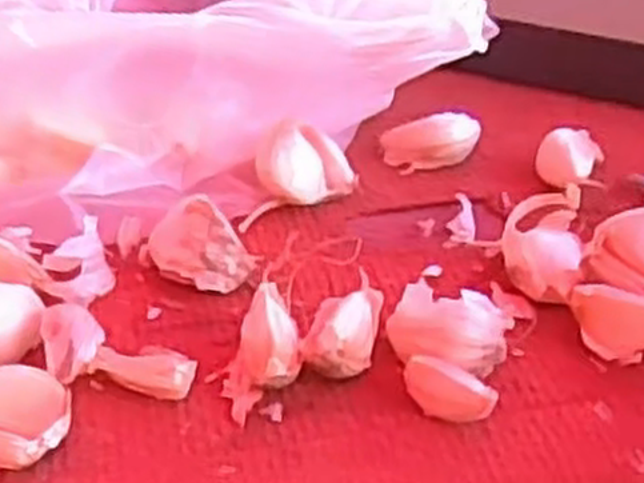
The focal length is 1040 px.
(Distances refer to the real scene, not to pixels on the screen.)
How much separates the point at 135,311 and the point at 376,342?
0.07m

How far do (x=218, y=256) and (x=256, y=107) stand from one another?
0.07 meters

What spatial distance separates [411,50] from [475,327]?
9.8 centimetres

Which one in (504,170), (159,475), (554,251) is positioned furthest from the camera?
(504,170)

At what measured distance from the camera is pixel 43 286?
0.29 m

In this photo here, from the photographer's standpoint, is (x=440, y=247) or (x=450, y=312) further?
(x=440, y=247)

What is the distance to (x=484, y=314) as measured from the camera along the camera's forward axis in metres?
0.28

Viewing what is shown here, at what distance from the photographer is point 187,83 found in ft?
1.07

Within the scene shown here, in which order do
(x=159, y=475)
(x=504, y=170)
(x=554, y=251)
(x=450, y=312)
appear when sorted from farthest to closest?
(x=504, y=170)
(x=554, y=251)
(x=450, y=312)
(x=159, y=475)

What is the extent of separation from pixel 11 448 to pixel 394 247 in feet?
0.46

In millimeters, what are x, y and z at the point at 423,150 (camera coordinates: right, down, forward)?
(35, -32, 365)

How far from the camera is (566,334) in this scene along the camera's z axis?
0.29 m

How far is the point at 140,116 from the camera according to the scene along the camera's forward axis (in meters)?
0.33

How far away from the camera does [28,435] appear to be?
237 millimetres

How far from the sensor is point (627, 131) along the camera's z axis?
39.9cm

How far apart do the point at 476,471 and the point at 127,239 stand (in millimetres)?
130

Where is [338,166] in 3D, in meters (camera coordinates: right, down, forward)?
(0.005, -0.025, 0.341)

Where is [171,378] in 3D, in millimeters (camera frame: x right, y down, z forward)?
(-38, 34, 259)

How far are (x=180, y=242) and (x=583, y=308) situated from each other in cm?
11.4

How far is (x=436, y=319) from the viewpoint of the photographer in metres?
0.27

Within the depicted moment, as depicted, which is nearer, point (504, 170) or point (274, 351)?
point (274, 351)

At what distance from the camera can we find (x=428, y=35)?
323mm

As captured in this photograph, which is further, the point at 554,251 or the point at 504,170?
the point at 504,170
